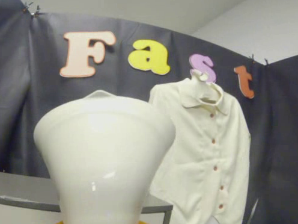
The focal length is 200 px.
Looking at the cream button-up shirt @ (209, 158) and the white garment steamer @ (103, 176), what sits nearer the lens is the white garment steamer.
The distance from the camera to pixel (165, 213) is 35.3cm.
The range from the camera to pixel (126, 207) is 9.7cm.
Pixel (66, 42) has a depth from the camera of 90.2cm.
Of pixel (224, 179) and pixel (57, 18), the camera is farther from pixel (57, 18).
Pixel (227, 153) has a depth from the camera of 63.2cm.
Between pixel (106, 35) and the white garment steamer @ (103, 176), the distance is 106.5cm.
